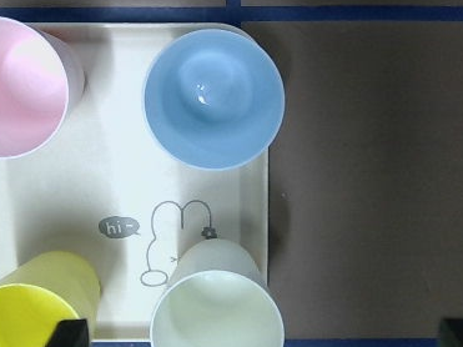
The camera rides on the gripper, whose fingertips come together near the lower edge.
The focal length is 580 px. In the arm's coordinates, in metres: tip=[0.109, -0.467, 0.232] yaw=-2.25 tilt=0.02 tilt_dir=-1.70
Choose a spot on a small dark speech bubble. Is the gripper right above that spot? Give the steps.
Small dark speech bubble: at (116, 227)
Going straight down, the gripper lands at: (239, 170)
Error right in the picture ≈ -0.087 m
Error up in the picture ≈ -0.039 m
Picture right, in the arm's axes = (cos(yaw), sin(yaw)) = (cos(-2.25), sin(-2.25)) = (-0.628, -0.778)
Picture up, in the arm's axes = (-sin(yaw), cos(yaw)) = (0.778, -0.628)
Move = error right × picture right + error up × picture up = -0.087 × (-0.628, -0.778) + (-0.039) × (0.778, -0.628) = (0.024, 0.092) m
New position = tip + move = (0.109, -0.467) + (0.024, 0.092) = (0.133, -0.375) m
Distance to move = √(0.024² + 0.092²) = 0.095 m
Lined up (within 0.02 m)? 0.095 ≥ 0.02, so no
